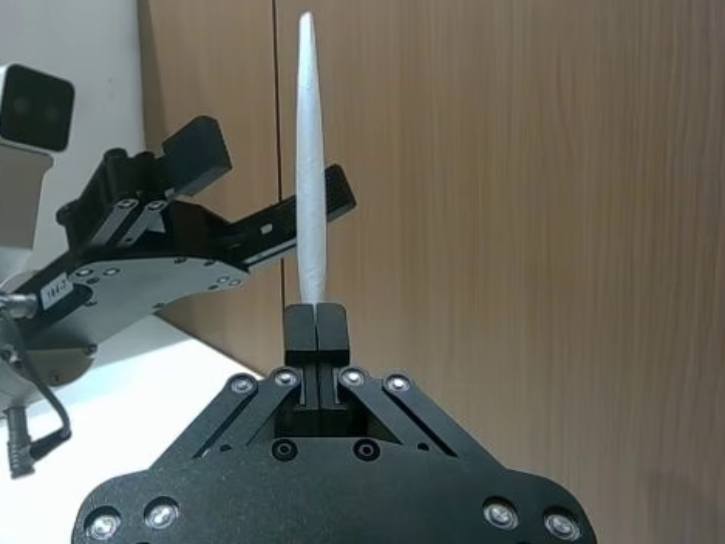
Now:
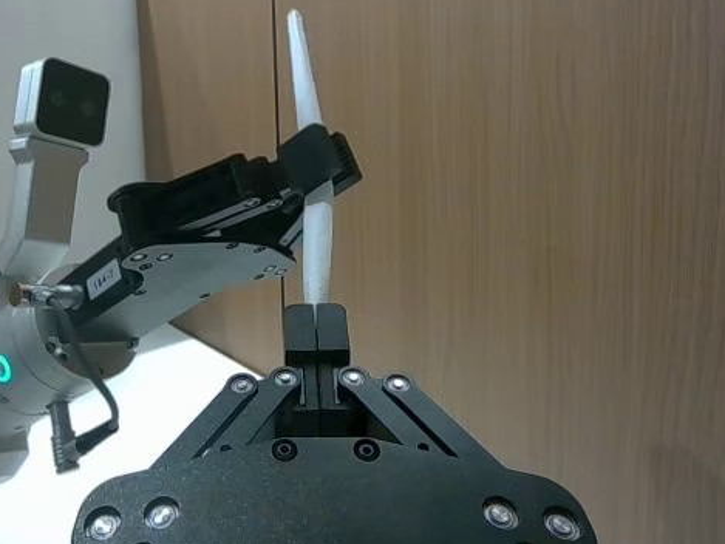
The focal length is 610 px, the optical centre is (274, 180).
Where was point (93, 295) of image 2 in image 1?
moved
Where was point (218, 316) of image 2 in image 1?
[218, 315]
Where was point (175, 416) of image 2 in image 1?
[175, 415]
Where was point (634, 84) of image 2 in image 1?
[634, 83]
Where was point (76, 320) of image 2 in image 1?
moved
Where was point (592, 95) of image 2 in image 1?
[592, 94]
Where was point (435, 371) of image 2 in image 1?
[434, 371]
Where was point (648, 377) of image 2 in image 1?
[648, 377]
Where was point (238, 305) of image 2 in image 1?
[238, 304]
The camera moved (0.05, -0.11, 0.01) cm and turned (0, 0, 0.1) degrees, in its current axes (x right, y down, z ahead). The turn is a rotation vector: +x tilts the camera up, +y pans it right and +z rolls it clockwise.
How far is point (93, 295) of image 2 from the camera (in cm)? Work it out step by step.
In image 1: it moved, so can't triangulate
Depth ≈ 27.6 cm
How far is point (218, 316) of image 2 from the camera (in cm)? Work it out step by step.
In image 1: (218, 315)
Lens distortion: small
Without the rotation = (218, 315) rotated by (0, 0, -0.1) degrees = (218, 315)
Disparity in y = 315 - 316 = -1 px, too small to triangulate
Depth ≈ 84.0 cm
